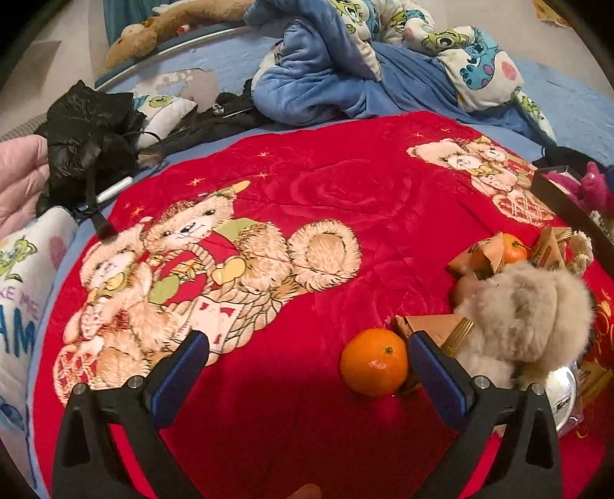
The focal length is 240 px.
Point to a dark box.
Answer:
[564, 204]

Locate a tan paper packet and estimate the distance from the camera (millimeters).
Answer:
(438, 326), 107 millimeters

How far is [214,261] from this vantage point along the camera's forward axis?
0.696 ft

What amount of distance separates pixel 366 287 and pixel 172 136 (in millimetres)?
873

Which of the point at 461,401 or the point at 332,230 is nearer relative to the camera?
the point at 461,401

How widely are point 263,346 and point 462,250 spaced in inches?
7.55

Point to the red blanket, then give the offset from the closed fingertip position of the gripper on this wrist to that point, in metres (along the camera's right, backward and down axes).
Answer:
(345, 184), offset (0.051, -0.161, -0.135)

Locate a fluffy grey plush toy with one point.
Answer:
[526,307]

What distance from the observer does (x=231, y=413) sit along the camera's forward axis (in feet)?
0.37

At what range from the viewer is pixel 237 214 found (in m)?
0.27

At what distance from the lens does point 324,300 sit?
0.17 meters

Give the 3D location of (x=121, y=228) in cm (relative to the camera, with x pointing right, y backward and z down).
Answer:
(-30.3, -29.4, -5.4)

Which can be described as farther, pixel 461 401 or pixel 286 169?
pixel 286 169

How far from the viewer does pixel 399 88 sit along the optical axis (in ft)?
1.86

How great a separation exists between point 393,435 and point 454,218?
0.22m

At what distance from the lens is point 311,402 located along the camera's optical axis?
115 millimetres

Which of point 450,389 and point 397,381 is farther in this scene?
point 397,381

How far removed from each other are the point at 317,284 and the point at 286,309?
0.105 ft

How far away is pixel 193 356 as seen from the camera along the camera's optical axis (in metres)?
0.09

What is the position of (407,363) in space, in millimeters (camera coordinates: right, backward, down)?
(52, -105, 52)

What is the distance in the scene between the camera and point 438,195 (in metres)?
0.25
